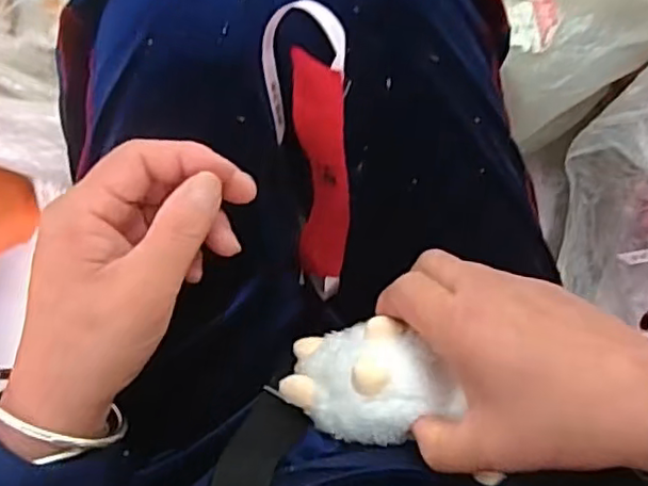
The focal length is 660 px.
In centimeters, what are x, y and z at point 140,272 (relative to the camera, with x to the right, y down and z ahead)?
(-7.6, 1.2, 27.4)

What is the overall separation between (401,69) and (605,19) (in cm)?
32.8

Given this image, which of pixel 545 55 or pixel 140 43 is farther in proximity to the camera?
pixel 545 55

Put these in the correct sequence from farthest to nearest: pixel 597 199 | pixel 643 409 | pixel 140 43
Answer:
1. pixel 597 199
2. pixel 140 43
3. pixel 643 409

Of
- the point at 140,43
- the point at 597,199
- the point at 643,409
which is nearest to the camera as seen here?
the point at 643,409

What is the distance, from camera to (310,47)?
0.35 meters

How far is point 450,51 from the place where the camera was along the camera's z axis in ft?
1.14

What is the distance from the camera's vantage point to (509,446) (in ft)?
0.94

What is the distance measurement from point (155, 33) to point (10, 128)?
0.34m

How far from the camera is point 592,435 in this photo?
0.27 metres

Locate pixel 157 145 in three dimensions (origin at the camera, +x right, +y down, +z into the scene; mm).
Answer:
(-73, -43, 290)

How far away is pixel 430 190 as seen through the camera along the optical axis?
35.2 cm

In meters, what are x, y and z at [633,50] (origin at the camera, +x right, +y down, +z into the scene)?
(0.272, -0.169, 0.580)

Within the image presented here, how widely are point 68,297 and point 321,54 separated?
175 millimetres

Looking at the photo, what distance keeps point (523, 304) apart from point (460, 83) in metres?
0.12

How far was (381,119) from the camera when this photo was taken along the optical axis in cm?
34.8

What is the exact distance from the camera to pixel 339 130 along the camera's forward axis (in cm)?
35.5

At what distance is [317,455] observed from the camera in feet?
1.14

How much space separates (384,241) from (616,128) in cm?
29.2

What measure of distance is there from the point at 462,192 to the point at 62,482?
0.24 meters

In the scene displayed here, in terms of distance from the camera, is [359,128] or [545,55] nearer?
[359,128]

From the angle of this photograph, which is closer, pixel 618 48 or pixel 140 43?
pixel 140 43

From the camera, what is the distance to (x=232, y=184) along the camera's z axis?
308 millimetres
